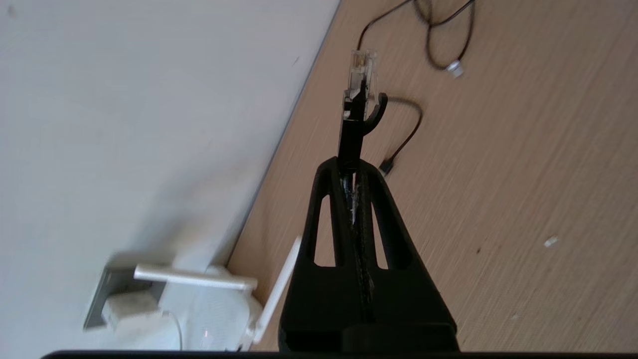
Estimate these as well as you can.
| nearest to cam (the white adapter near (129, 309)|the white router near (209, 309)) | The white adapter. |
